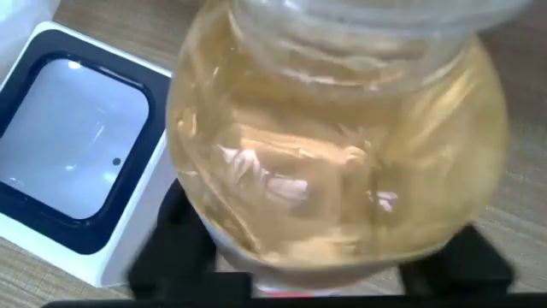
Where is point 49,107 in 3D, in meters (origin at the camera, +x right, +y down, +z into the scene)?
(-0.095, -0.019, 0.118)

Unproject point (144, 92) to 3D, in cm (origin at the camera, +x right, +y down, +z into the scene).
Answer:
(-5.4, -2.6, 11.9)

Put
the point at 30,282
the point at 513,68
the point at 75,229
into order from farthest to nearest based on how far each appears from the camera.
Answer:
the point at 513,68
the point at 30,282
the point at 75,229

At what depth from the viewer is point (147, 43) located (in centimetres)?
19.8

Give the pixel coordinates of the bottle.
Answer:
(343,146)

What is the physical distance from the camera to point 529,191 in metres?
0.16

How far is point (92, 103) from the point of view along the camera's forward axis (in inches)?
4.61

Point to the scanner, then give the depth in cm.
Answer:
(77, 162), 11.3 cm

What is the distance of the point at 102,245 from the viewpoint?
0.11m

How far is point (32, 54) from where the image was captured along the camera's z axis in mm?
124

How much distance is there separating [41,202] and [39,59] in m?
0.06

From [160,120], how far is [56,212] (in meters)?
0.05

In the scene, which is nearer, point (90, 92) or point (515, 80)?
point (90, 92)

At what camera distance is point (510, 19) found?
0.665 ft

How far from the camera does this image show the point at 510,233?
0.16 metres

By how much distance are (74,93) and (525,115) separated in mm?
254

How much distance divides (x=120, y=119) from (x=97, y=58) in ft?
0.10

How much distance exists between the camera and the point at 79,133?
0.12 m

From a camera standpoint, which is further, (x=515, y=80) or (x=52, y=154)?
(x=515, y=80)
